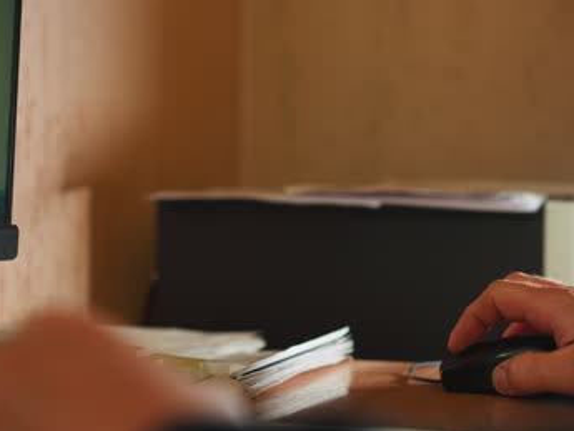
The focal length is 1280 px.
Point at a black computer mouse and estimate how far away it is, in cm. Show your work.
Position in the image: (486, 361)
Opposite edges: (441, 381), (553, 338)
Span in the image = sqrt((553 - 441)**2 + (381 - 338)**2) = 120 px
Physical span ~ 7.7 cm
Depth = focal length * physical span / span in the image = 1280 * 7.7 / 120 = 82.1 cm
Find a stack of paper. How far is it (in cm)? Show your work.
Position in the image: (428, 198)
Opposite edges: (288, 192), (541, 202)
Span in the image = sqrt((541 - 288)**2 + (202 - 192)**2) = 253 px
Physical span ~ 22.5 cm
Depth = focal length * physical span / span in the image = 1280 * 22.5 / 253 = 113.8 cm
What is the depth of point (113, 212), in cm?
128.8
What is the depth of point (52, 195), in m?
1.155
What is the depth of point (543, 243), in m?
1.123
